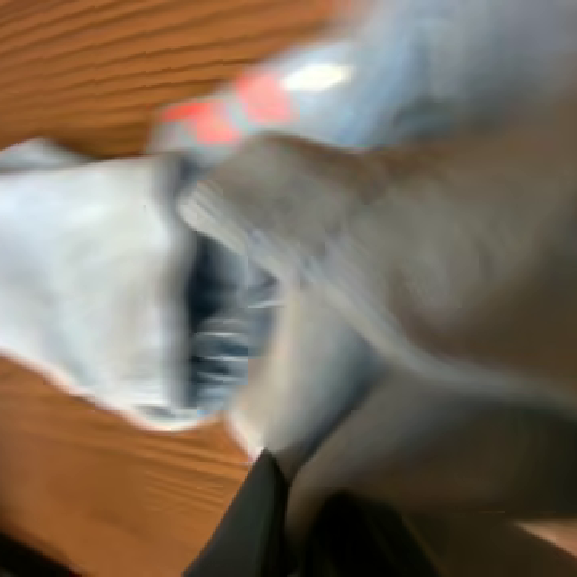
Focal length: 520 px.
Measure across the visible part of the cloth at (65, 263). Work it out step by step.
Real size ~ 15.9 cm
Edge pixels: (31, 141), (106, 408)
Size in pixels = sqrt((106 - 31)**2 + (408 - 141)**2) = 277 px
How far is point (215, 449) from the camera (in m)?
0.314
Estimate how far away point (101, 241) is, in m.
0.258
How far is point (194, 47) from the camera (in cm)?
22.9
